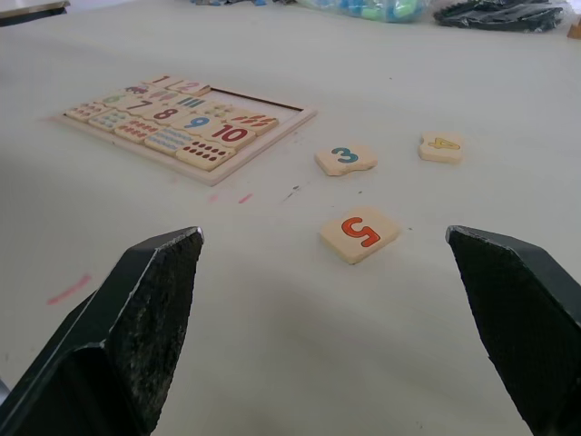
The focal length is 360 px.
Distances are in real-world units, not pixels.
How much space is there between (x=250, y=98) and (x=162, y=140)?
10.2cm

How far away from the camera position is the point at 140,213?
8.16 inches

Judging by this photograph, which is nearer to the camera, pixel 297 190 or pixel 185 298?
pixel 185 298

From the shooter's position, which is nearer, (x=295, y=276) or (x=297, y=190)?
(x=295, y=276)

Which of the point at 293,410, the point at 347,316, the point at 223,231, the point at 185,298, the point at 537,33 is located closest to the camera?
the point at 185,298

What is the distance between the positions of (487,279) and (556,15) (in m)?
0.599

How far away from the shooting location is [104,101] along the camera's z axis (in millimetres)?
334

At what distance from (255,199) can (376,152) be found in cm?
9.5

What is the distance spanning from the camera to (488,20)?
0.491 m

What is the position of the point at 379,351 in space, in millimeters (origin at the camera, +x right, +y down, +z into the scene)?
(33, 50, 131)

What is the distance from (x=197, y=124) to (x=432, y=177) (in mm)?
182

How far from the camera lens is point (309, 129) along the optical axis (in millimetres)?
280

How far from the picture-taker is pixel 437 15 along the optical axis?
0.526 metres

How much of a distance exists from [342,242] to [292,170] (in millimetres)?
77

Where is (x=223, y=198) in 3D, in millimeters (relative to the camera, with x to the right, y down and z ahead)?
(-41, -11, 217)

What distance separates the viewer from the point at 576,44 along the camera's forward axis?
1.406 ft

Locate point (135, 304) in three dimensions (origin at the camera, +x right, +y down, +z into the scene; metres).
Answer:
(-0.028, 0.016, 0.063)

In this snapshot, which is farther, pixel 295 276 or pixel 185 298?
pixel 295 276

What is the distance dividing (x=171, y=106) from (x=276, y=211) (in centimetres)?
17.7

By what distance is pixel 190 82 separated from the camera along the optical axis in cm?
36.3

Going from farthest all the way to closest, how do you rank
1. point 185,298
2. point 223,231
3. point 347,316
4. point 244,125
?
point 244,125 > point 223,231 > point 347,316 > point 185,298

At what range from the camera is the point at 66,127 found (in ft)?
0.986

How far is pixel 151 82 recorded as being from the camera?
14.42 inches
